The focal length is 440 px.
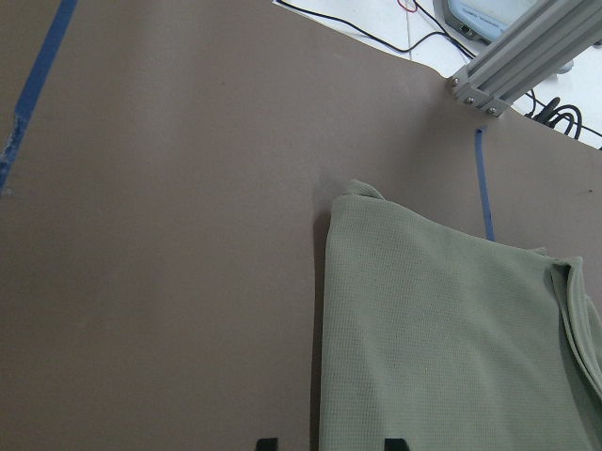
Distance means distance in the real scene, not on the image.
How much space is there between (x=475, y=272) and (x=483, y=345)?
6.6cm

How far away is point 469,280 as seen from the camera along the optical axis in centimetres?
39.0

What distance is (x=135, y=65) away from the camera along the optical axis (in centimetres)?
32.5

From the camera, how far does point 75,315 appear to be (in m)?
0.247

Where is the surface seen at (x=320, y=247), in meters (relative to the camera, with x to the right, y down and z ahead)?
(0.014, 0.015, 0.336)

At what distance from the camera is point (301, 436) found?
0.276 metres

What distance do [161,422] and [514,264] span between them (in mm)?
345

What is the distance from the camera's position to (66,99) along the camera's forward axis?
29.2cm

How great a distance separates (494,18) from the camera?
76.4 centimetres

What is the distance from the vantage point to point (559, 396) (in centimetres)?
38.3

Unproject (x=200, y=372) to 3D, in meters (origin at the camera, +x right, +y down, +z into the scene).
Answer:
(-0.061, 0.087, 0.265)

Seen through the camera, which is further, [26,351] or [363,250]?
[363,250]

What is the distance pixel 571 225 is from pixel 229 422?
0.434 meters

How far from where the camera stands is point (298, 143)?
0.365 m

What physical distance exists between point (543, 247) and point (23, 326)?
45.9 cm

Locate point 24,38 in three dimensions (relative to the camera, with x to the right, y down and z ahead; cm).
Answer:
(-18.8, -12.9, 29.5)

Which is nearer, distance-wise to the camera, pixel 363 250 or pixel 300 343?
pixel 300 343

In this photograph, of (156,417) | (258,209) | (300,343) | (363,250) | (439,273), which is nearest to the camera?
(156,417)

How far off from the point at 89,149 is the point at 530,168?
1.489ft

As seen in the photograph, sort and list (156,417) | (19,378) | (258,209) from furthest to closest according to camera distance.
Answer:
(258,209) → (156,417) → (19,378)

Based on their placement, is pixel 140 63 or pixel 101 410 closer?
pixel 101 410

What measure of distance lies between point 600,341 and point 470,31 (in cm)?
53.7

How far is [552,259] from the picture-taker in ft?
1.489
